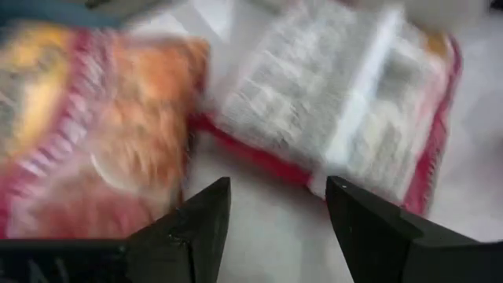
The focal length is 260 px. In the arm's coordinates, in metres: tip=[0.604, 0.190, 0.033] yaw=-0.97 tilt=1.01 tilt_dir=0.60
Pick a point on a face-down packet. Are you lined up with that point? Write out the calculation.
Face-down packet: pixel (346, 111)
Spot straight below the gripper: (273, 204)
Error right in the picture ~ 0.031 m
Error up in the picture ~ 0.029 m
Picture right, in the arm's axes = (cos(yaw), sin(yaw)) = (cos(-0.97), sin(-0.97)) = (0.565, -0.825)
Picture up, in the arm's axes = (-sin(yaw), cos(yaw)) = (0.825, 0.565)
Move = error right * picture right + error up * picture up = 0.031 * (0.565, -0.825) + 0.029 * (0.825, 0.565) = (0.041, -0.009) m
New position = tip + move = (0.604, 0.190) + (0.041, -0.009) = (0.645, 0.181) m
Distance to move = sqrt(0.041**2 + (-0.009)**2) = 0.042 m
Lined up (within 0.02 m)? 0.042 >= 0.02, so no
